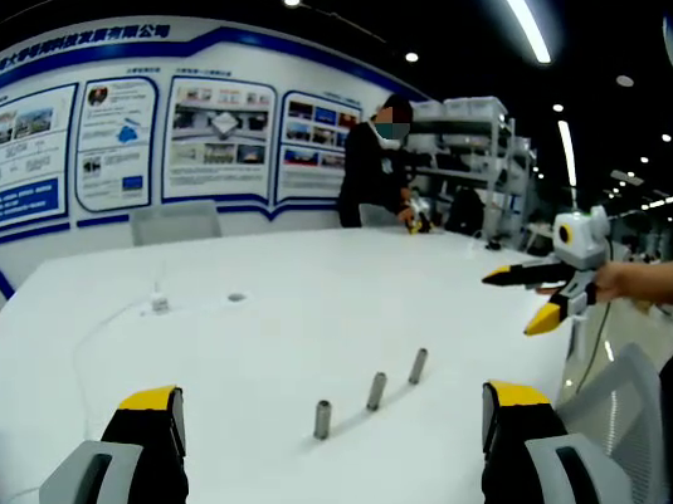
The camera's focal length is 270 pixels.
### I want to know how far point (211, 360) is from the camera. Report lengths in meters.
Around 0.34 m

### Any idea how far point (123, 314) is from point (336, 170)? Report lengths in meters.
Around 2.52 m

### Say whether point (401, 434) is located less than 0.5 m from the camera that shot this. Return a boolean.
True

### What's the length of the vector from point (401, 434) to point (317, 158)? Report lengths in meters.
Around 2.54 m

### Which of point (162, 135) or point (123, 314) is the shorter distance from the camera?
Point (123, 314)

